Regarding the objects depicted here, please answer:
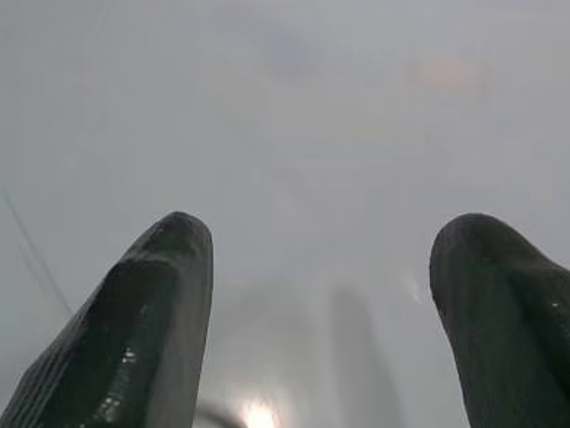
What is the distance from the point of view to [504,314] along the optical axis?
2.95 inches

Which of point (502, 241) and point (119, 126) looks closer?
point (502, 241)

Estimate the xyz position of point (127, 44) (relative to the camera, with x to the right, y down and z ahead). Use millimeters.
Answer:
(-97, -104, 363)

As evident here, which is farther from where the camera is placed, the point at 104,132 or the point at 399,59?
the point at 399,59

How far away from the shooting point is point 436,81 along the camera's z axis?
14.29 inches

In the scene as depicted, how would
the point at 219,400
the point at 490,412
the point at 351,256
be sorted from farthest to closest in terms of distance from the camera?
the point at 351,256, the point at 219,400, the point at 490,412

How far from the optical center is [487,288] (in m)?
0.081

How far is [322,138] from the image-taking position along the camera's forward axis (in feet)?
0.963

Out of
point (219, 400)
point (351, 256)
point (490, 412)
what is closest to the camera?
point (490, 412)

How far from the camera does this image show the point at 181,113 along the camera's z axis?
0.980 feet

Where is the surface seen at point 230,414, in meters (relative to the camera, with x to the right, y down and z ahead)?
(-0.015, 0.053, 0.160)

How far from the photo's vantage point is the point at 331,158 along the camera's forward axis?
278 mm

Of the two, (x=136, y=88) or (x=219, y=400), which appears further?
(x=136, y=88)

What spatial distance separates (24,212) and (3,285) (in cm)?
3.9

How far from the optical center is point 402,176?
0.891 ft

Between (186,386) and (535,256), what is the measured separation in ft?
0.162

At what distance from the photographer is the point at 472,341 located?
86mm

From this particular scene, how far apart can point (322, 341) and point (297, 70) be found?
210 millimetres

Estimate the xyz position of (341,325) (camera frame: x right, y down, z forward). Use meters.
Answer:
(0.018, 0.036, 0.193)

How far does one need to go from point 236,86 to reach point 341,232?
13.4 cm

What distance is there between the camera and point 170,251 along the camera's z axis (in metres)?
0.081

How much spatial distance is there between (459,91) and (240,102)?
13.4 centimetres

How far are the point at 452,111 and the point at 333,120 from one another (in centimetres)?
7.1
